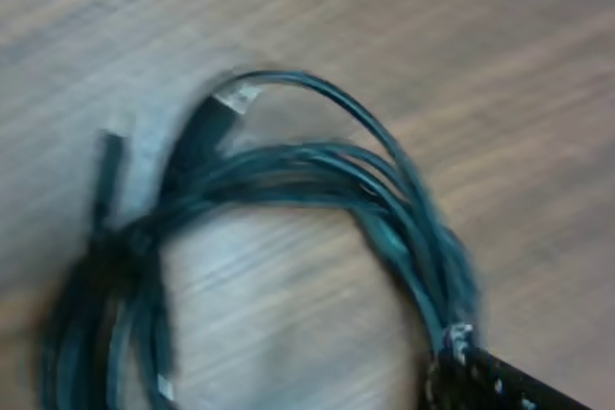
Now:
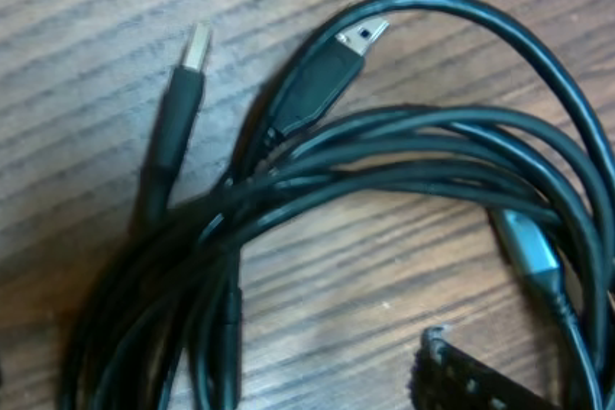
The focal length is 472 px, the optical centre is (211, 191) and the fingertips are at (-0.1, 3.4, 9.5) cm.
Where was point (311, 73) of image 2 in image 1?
[205, 127]
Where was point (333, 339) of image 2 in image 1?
[246, 324]
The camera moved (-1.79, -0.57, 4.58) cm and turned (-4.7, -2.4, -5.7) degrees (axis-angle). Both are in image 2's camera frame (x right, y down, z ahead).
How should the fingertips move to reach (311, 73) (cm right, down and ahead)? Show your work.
In image 1: (205, 127)
Lens distortion: small
Corrected for the turn = (205, 127) rotated by (4.7, 2.4, 5.7) degrees = (233, 88)
Parallax in x = 233 - 311 = -78 px
Pixels from centre = 233 - 211 = 22 px
Depth = (focal length * move right - pixels from centre * move ahead) / parallax = (472 * (-1.79) - 22 * 4.58) / (-78) = (-844.88 - 100.76) / (-78) = -945.64 / (-78) = 12.1 cm
Right of the camera = (x - centre x) * depth / focal length = (311 - 211) * 12.1 / 472 = 2.6 cm
Down from the camera = (y - centre y) * depth / focal length = (73 - 191) * 12.1 / 472 = -3.0 cm
From the fingertips = (right, down, depth) - fingertips = (2.6, -3.0, 12.1) - (-0.1, 3.4, 9.5) = (2.7, -6.4, 2.6) cm
Between the fingers? no
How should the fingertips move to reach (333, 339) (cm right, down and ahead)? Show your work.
In image 1: (246, 324)
Lens distortion: small
Corrected for the turn = (246, 324) rotated by (4.7, 2.4, 5.7) degrees = (254, 287)
Parallax in x = 254 - 333 = -79 px
Pixels from centre = 254 - 211 = 43 px
Depth = (focal length * move right - pixels from centre * move ahead) / parallax = (472 * (-1.79) - 43 * 4.58) / (-79) = (-844.88 - 196.94) / (-79) = -1041.82 / (-79) = 13.2 cm
Right of the camera = (x - centre x) * depth / focal length = (333 - 211) * 13.2 / 472 = 3.4 cm
Down from the camera = (y - centre y) * depth / focal length = (339 - 191) * 13.2 / 472 = 4.1 cm
From the fingertips = (right, down, depth) - fingertips = (3.4, 4.1, 13.2) - (-0.1, 3.4, 9.5) = (3.5, 0.7, 3.7) cm
Between the fingers? no
